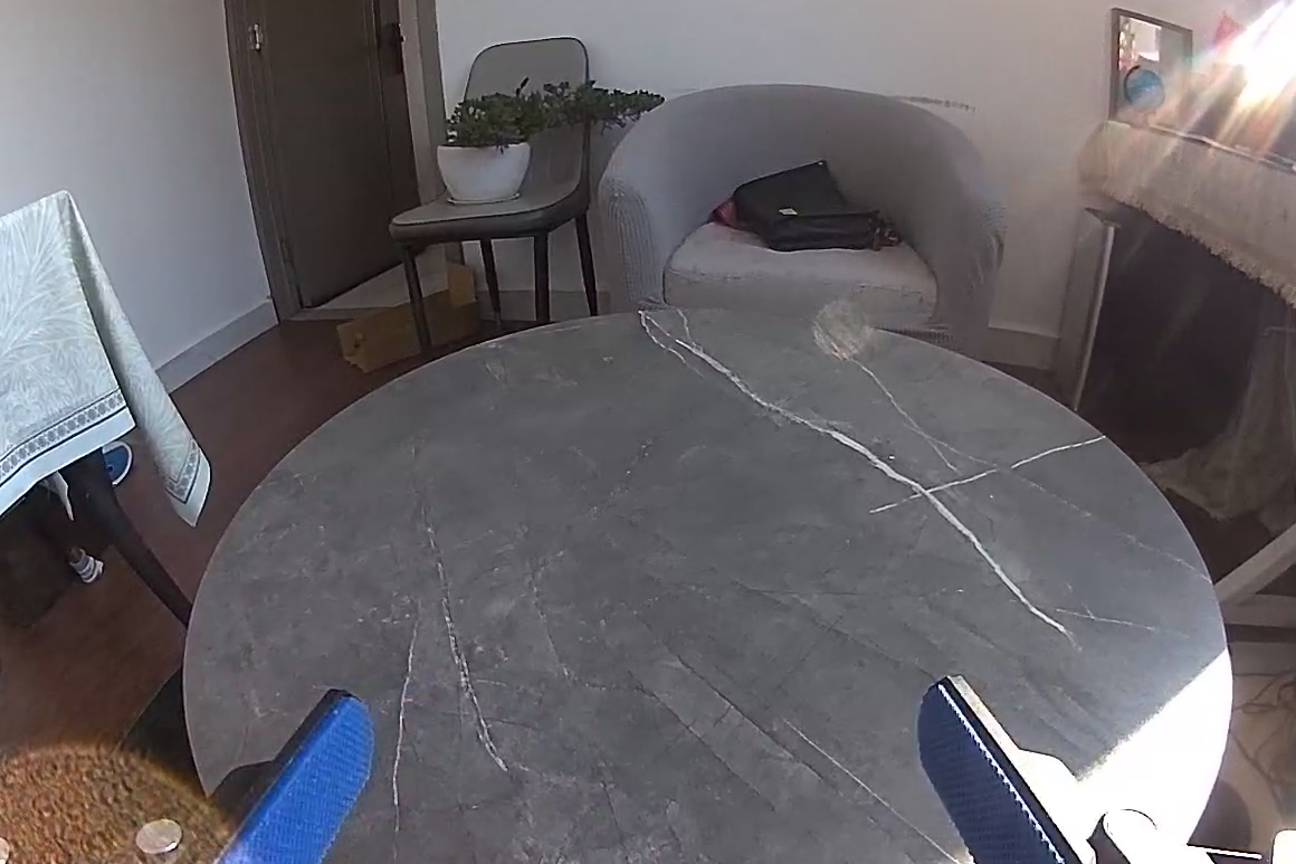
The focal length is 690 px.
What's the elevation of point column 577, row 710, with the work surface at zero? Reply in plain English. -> It's 0 mm up.
